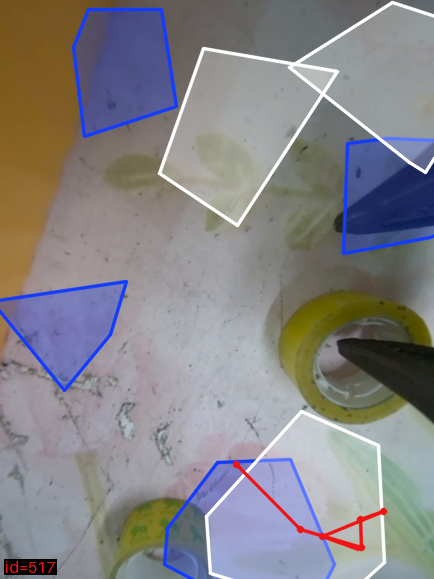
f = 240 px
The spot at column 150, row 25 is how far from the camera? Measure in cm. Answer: Roughly 8.3 centimeters
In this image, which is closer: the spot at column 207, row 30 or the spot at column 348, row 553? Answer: The spot at column 207, row 30
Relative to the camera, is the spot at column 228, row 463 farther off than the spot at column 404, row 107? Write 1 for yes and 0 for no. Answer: 1
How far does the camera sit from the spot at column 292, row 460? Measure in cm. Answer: Roughly 11.4 centimeters
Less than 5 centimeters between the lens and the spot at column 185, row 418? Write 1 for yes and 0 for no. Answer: 0
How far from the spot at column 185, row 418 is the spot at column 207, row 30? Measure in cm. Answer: Roughly 15.0 centimeters
